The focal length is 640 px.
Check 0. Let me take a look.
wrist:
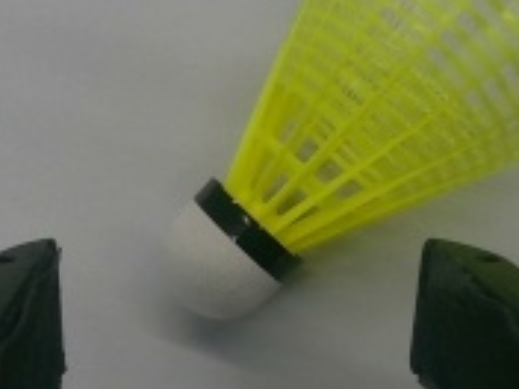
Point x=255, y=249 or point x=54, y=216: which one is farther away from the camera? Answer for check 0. Point x=54, y=216
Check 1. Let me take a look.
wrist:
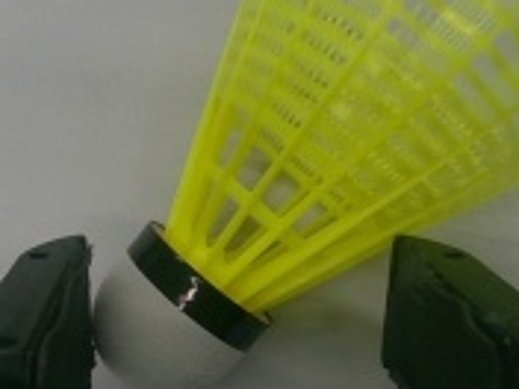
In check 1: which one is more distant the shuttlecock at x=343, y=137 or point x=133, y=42 Point x=133, y=42
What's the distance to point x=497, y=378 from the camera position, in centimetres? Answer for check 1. 6.9 cm
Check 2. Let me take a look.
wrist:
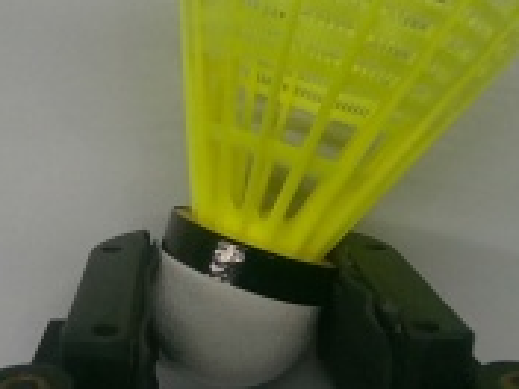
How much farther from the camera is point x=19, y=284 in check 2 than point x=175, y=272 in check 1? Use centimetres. 2.6 cm
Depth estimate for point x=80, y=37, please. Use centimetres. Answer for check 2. 12.3 cm
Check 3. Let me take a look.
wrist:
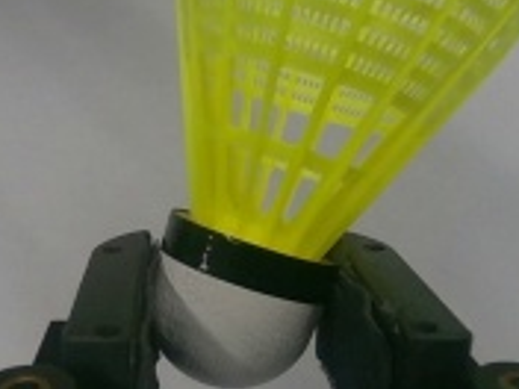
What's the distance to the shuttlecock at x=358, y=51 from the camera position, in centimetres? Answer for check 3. 7.5 cm
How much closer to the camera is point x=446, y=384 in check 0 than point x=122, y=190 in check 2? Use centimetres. 2.3 cm
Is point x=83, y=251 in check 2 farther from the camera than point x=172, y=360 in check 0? No
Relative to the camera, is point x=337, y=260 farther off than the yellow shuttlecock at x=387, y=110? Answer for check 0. Yes
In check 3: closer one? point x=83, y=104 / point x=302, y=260 Point x=302, y=260
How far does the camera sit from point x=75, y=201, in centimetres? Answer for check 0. 15.6 cm
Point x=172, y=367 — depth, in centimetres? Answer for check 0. 14.1 cm
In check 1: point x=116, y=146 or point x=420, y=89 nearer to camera Point x=420, y=89
